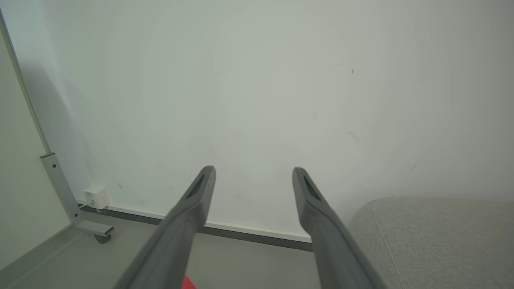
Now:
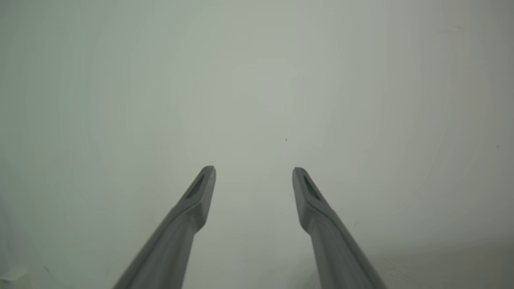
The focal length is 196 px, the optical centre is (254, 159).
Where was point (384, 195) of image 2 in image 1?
[450, 139]
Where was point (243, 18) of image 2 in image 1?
out of view
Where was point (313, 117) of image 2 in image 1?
[385, 43]
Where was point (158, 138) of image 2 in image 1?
[215, 68]
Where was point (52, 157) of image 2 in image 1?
[117, 87]
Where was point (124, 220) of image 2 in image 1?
[184, 148]
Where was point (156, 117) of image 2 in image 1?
[212, 45]
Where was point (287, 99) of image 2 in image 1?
[358, 21]
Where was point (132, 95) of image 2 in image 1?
[188, 21]
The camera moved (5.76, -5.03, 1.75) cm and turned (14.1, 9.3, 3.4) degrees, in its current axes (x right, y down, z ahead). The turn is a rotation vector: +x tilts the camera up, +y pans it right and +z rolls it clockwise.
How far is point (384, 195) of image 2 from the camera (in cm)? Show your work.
In image 1: (450, 139)
Lens distortion: too large to triangulate
Depth ≈ 52.6 cm
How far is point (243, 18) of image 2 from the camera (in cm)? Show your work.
In image 1: out of view, so can't triangulate
Depth ≈ 48.5 cm
